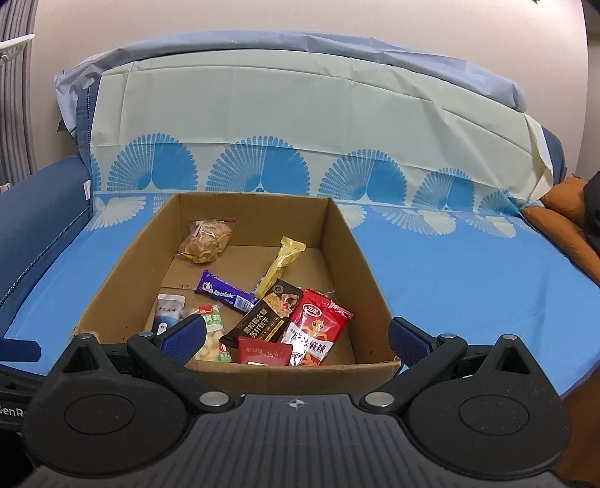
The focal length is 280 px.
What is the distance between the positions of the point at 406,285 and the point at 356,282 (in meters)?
0.20

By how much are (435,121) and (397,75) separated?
181 mm

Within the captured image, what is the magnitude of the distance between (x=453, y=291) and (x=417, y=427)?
50.4cm

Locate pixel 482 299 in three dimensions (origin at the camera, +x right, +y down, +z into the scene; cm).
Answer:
(35.3, 9.1, 44.7)

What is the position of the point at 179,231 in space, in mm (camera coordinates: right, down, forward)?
(-212, -35, 471)

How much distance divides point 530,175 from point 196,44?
128.2 centimetres

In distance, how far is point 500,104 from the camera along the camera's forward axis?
0.73 metres

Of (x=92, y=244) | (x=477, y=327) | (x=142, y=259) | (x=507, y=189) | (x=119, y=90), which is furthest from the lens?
(x=507, y=189)

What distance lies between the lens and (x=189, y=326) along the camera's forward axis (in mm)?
114

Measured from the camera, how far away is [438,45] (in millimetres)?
705

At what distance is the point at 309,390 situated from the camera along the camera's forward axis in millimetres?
197

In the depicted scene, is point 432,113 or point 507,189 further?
point 507,189

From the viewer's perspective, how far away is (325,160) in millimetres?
723

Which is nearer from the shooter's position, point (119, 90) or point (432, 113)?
point (119, 90)

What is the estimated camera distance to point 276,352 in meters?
0.27

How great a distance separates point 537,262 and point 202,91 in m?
1.03

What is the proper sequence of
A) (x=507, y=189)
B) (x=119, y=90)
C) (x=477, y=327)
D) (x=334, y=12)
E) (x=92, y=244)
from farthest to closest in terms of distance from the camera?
(x=507, y=189), (x=334, y=12), (x=119, y=90), (x=92, y=244), (x=477, y=327)

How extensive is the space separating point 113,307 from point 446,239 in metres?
0.71

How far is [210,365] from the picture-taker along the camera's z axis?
0.587 feet

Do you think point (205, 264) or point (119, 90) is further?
point (119, 90)

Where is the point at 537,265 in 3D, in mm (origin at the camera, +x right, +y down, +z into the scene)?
(669, 39, 567)

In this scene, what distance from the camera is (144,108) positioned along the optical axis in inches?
23.35

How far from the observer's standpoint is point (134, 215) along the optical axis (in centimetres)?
63.6
